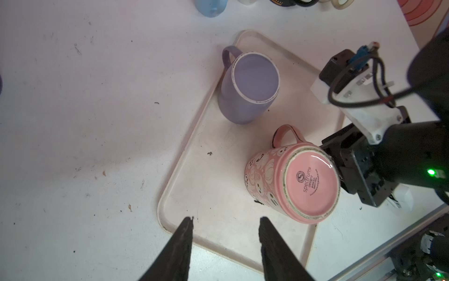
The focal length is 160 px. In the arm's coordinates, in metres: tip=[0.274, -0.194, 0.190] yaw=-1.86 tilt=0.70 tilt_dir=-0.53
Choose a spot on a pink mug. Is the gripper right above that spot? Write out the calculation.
Pink mug: pixel (292, 181)
Where the gripper would land: (203, 193)
Gap right in the picture ≈ 0.084 m
Gap up in the picture ≈ 0.023 m
Picture right, in the arm's axes = (cos(yaw), sin(yaw)) = (cos(-1.86), sin(-1.86)) = (-0.285, -0.958)
Picture up, in the arm's axes = (-sin(yaw), cos(yaw)) = (0.958, -0.285)
Move = gap right × picture right + gap up × picture up = 0.084 × (-0.285, -0.958) + 0.023 × (0.958, -0.285) = (-0.002, -0.087) m
Goal = tip + move = (0.274, -0.194) + (-0.002, -0.087) = (0.272, -0.281) m
Distance to move = √((-0.002)² + (-0.087)²) = 0.087 m
Lined up (within 0.02 m)? 0.087 ≥ 0.02, so no
